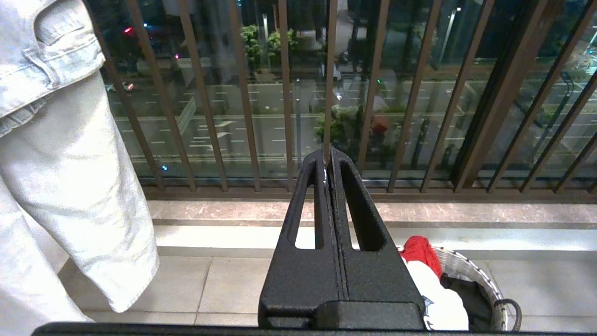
The distance between the camera and the point at (99, 155) comes out to 54 centimeters.
In camera coordinates, the point at (81, 118) has a depth of 50 centimeters.
Measured from the camera, the farther of the point at (228, 198) and the point at (139, 133) is the point at (228, 198).
From where the picture was taken, the point at (249, 139) is about 103 centimeters away.
The distance between the camera and the point at (482, 104) comes out to 94 centimeters.
From the viewpoint of this photo, the point at (510, 197) is 115 centimeters away.
The point at (510, 197) lies at a distance from the point at (139, 133) of about 139 centimeters.
